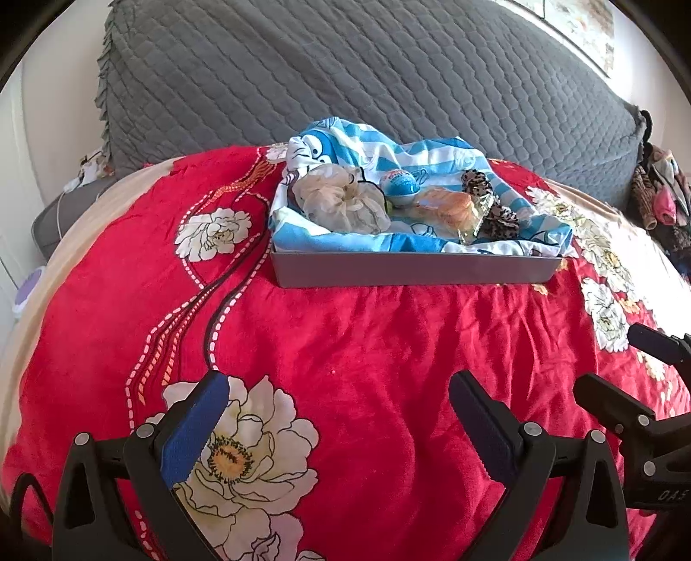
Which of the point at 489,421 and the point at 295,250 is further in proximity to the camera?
the point at 295,250

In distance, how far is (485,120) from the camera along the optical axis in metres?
0.52

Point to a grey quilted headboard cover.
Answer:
[346,65]

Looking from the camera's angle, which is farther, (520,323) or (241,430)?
(520,323)

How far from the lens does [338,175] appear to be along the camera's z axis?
23.4cm

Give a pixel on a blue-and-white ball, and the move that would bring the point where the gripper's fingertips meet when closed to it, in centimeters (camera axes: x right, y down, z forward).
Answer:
(400, 187), offset (6.7, -15.8, 15.0)

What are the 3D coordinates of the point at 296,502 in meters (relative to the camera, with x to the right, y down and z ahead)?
(-0.024, 0.109, 0.108)

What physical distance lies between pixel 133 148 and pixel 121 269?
51.2cm

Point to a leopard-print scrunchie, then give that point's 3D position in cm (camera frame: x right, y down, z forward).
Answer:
(504, 224), at (17.9, -7.9, 24.8)

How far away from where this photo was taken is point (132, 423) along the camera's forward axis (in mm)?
122

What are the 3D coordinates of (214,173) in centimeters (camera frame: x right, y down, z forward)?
(-20.3, -19.7, 36.1)

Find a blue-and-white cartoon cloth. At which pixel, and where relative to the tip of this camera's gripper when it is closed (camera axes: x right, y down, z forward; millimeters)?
(346, 143), offset (6, -239, 185)

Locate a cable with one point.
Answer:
(58, 215)

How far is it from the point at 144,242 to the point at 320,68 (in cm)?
50.8

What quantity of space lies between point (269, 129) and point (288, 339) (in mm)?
529

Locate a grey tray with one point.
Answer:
(410, 270)

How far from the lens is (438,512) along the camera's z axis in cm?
10.8

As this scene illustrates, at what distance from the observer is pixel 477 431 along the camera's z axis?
8.0 centimetres

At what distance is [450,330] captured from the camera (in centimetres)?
19.8

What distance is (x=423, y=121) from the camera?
1.721 ft

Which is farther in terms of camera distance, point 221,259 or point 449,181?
point 449,181

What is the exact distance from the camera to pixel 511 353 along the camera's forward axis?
0.18m

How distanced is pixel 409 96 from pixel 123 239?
2.072 feet
